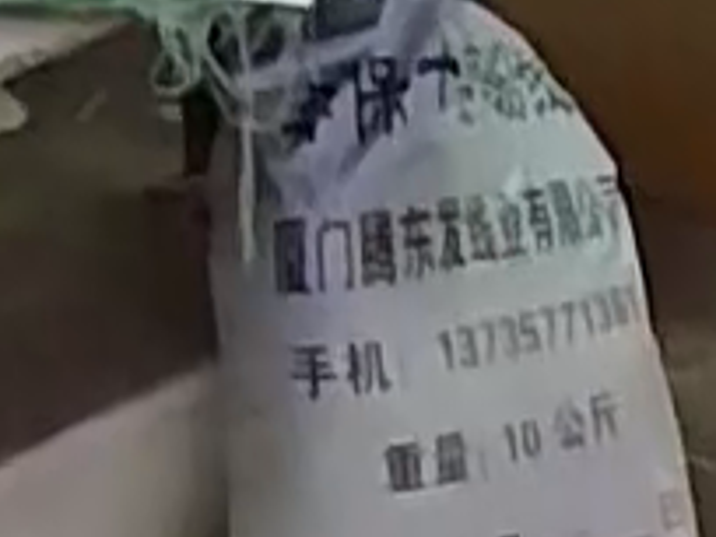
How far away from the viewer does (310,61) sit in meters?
1.369

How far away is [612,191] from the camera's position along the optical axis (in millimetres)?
1538

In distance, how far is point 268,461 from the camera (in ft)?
4.628

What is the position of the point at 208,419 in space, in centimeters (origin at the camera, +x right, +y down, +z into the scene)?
(-11.1, 11.3, 152.9)

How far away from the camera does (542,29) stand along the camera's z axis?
1.757m

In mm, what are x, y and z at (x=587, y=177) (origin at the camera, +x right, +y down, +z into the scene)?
(168, -67, 1524)

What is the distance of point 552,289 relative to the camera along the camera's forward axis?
4.829ft

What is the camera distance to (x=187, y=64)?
967 mm

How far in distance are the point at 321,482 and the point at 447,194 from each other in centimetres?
21.7

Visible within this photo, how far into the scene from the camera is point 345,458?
1.396m

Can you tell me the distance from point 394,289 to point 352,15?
18.9 centimetres

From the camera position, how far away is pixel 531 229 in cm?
146.4

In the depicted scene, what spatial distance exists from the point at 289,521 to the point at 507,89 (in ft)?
1.174

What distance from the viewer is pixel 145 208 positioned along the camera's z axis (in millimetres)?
1640

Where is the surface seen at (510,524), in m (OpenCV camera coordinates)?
(0.105, 0.177, 1.431)
